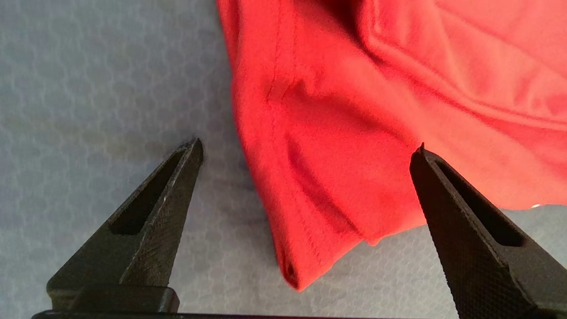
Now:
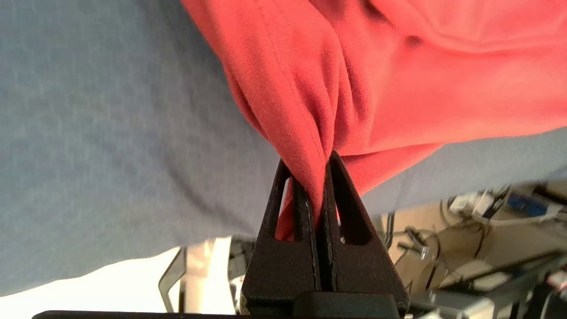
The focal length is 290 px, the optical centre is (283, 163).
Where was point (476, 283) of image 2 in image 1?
out of view
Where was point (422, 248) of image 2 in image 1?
out of view
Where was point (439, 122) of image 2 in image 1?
hidden
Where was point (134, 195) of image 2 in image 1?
out of view
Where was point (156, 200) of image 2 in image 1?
out of view
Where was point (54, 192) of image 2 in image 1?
out of view
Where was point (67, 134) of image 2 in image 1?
out of view
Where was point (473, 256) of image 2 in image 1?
out of view
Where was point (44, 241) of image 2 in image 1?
out of view
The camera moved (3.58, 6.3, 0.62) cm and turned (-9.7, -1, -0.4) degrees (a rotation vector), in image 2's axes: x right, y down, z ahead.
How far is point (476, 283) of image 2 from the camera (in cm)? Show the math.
In image 1: out of view, so can't triangulate
Depth by eye ≈ 44.4 cm
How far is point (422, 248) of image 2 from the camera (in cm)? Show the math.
In image 1: out of view, so can't triangulate
Depth by eye ≈ 51.1 cm
